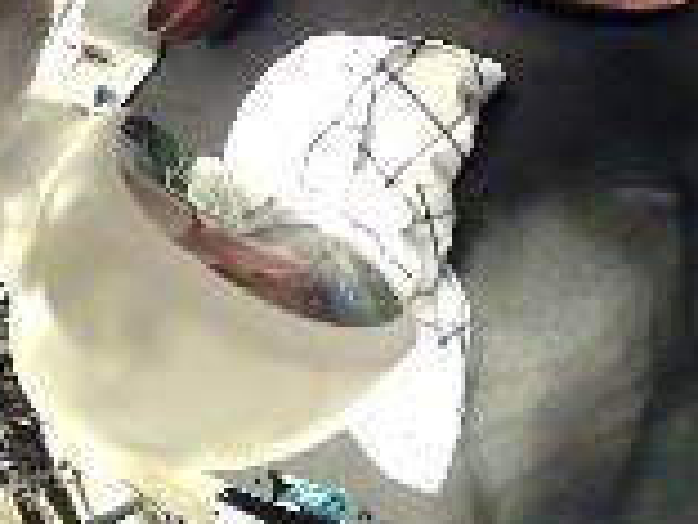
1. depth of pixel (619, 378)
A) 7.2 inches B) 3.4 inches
A
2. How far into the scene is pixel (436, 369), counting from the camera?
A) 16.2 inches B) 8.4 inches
B
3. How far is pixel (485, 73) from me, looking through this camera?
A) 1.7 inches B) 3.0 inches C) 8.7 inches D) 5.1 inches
C
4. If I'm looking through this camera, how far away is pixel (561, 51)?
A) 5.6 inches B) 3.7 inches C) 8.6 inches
C
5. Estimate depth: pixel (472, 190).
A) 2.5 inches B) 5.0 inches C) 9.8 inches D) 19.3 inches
C
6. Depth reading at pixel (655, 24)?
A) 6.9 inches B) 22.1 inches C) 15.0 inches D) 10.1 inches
A
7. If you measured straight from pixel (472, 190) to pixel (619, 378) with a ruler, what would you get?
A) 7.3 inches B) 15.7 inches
A
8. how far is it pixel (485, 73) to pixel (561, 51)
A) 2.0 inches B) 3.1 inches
B
